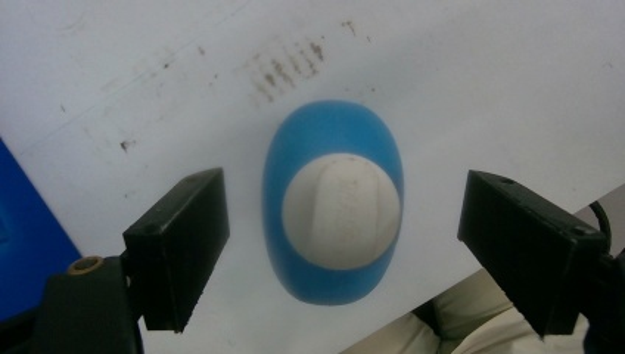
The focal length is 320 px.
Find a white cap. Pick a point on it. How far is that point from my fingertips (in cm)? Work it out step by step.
Where the fingertips would meet: at (340, 198), depth ≈ 11.4 cm
White cap: at (339, 211), depth ≈ 8.0 cm
Forward = object depth − fingertip depth = 8.0 − 11.4 = -3.4 cm
Right of the fingertips ≈ -0.3 cm
Down from the fingertips ≈ 0.1 cm
Total distance = √(forward² + right² + down²) = √((-3.4)² + (-0.3)² + 0.1²) = 3.4 cm
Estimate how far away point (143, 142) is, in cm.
26.9
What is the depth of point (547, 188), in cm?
28.1
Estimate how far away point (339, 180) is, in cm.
8.0
